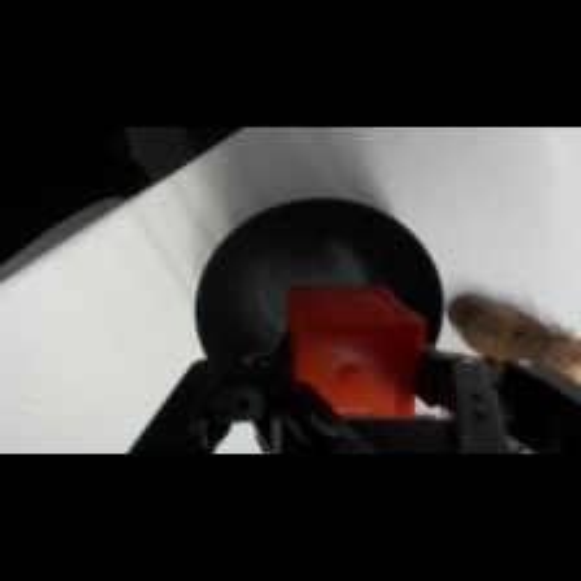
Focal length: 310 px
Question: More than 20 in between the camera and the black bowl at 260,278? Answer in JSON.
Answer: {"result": false}

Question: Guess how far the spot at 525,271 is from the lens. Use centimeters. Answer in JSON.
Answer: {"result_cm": 26.4}

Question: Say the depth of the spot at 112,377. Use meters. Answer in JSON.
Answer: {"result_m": 0.327}

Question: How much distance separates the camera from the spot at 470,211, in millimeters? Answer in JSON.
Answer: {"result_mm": 248}

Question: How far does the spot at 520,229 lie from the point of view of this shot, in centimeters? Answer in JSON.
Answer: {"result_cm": 25.1}

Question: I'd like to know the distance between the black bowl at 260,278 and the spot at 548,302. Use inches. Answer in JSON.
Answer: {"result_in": 9.9}

